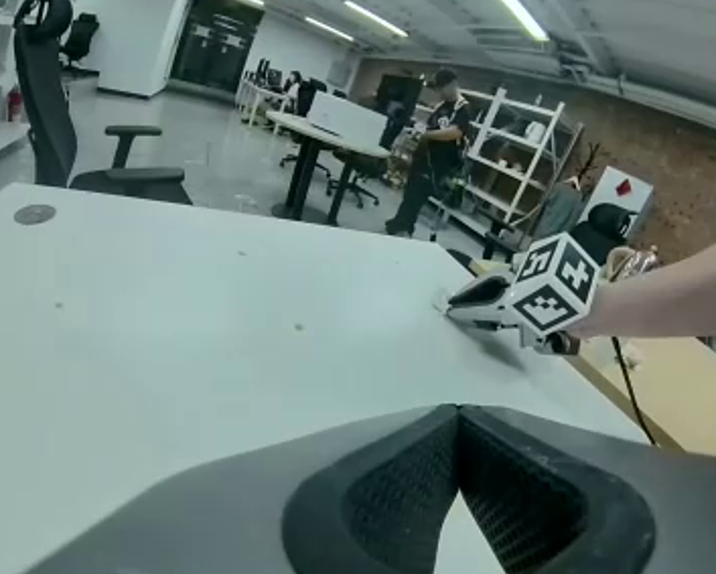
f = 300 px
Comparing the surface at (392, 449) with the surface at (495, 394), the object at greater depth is the surface at (495, 394).
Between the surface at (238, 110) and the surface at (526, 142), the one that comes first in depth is the surface at (526, 142).
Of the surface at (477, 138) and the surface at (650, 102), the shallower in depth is the surface at (650, 102).
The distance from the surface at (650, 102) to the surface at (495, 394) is 3.91 m.
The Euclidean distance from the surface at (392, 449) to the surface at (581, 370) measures 0.52 m.
